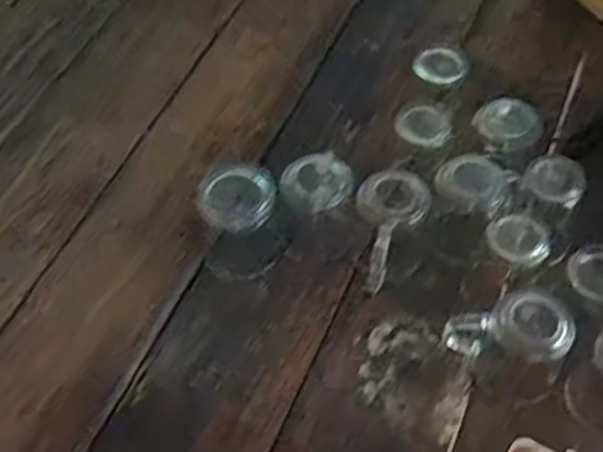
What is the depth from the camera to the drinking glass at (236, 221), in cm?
67.3
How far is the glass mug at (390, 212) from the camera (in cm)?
66.8
